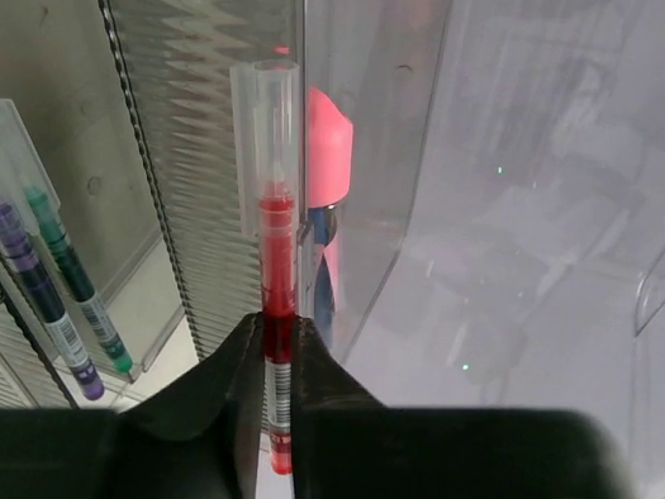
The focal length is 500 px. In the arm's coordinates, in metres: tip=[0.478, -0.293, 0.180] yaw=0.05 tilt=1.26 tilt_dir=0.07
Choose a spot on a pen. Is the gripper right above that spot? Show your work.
Pen: at (32, 184)
Going straight down, the gripper lands at: (26, 257)
Offset right in the image ≈ 0.017 m
Offset up in the image ≈ 0.017 m
Image right, in the arm's axes = (cos(yaw), sin(yaw)) = (cos(0.05), sin(0.05)) = (0.999, 0.050)
Image up, in the arm's axes = (-sin(yaw), cos(yaw)) = (-0.050, 0.999)
Move = offset right × image right + offset up × image up = 0.017 × (0.999, 0.050) + 0.017 × (-0.050, 0.999) = (0.016, 0.018) m
Goal = tip + move = (0.478, -0.293) + (0.016, 0.018) = (0.494, -0.275) m
Length of the move = √(0.016² + 0.018²) = 0.024 m
Lined up (within 0.02 m)? 0.024 ≥ 0.02, so no
